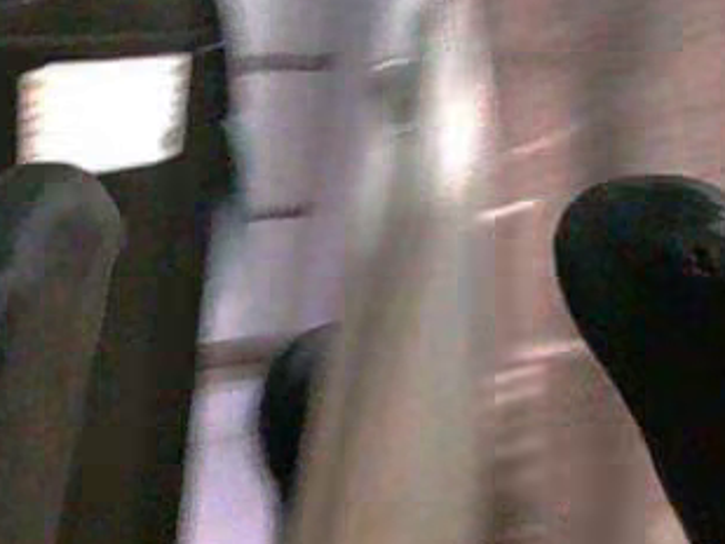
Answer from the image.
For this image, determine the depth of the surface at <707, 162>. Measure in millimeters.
Approx. 142 millimeters
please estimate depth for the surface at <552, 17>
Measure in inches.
Approx. 6.0 inches
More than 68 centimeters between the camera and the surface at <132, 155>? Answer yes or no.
No
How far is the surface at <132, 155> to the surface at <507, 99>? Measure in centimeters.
Approx. 26.2 centimeters
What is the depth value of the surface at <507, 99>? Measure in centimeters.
Approx. 15.7 centimeters
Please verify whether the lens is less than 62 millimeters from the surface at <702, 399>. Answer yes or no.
No
